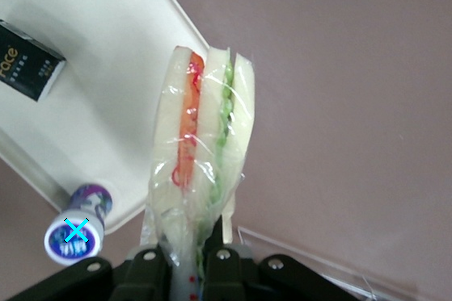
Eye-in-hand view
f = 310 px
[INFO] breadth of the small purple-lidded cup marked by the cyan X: 51 mm.
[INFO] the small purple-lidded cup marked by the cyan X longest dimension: 93 mm.
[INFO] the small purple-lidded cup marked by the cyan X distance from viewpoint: 311 mm.
